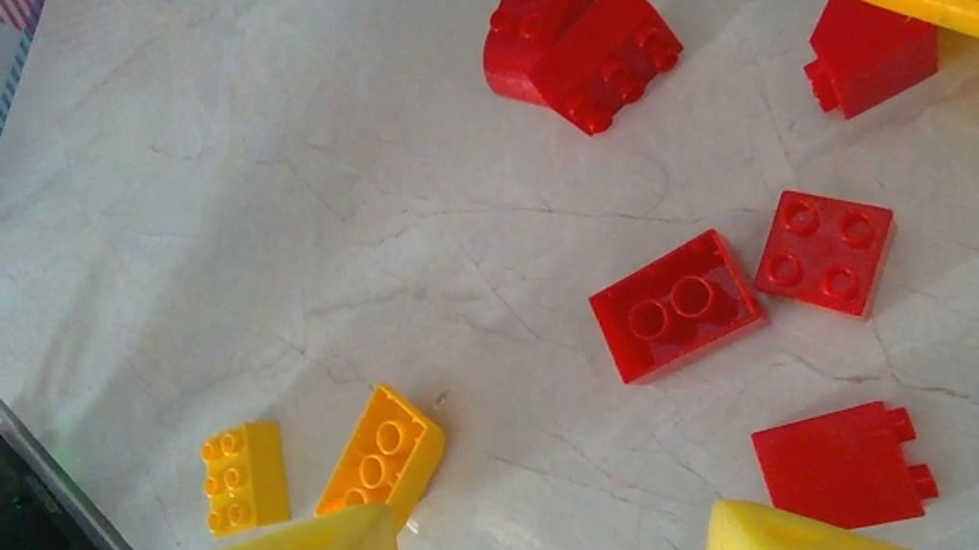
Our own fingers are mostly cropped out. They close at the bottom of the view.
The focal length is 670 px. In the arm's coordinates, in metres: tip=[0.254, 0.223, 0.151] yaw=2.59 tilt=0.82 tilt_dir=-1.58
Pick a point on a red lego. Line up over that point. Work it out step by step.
Red lego: pixel (689, 299)
Where the gripper would land: (761, 475)
Gap right in the image ~ -0.014 m
Gap up in the image ~ 0.055 m
Image right, in the arm's axes = (cos(yaw), sin(yaw)) = (cos(2.59), sin(2.59)) = (-0.852, 0.524)
Image up, in the arm's axes = (-sin(yaw), cos(yaw)) = (-0.524, -0.852)
Move = gap right * image right + gap up * image up = -0.014 * (-0.852, 0.524) + 0.055 * (-0.524, -0.852) = (-0.017, -0.054) m
Target = tip + move = (0.254, 0.223) + (-0.017, -0.054) = (0.237, 0.169) m
Distance to move = sqrt((-0.017)**2 + (-0.054)**2) = 0.057 m
Already lined up (within 0.02 m)? 0.057 >= 0.02, so no
